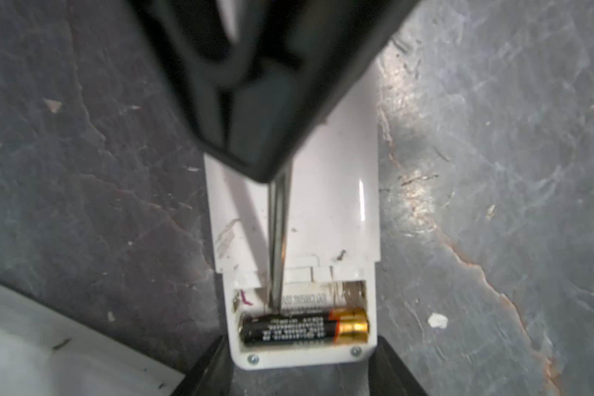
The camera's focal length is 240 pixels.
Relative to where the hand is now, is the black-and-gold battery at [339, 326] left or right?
right
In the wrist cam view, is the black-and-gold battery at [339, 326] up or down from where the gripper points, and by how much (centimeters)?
up by 1.7 centimeters
